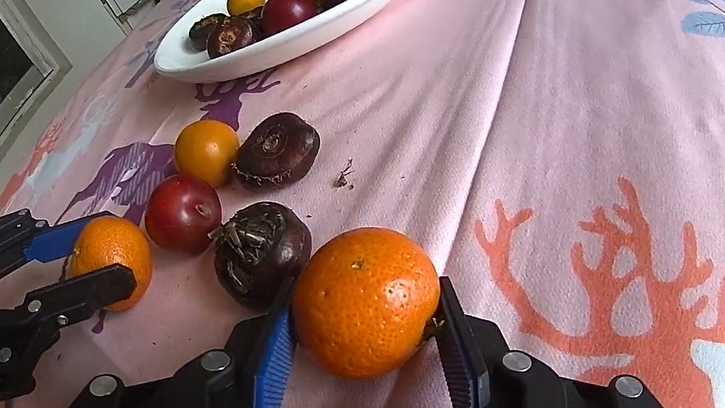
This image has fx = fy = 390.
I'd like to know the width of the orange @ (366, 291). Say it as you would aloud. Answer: Thirty-eight millimetres.
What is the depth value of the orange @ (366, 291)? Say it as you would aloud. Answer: Ninety-four millimetres.
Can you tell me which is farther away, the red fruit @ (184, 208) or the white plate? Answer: The white plate.
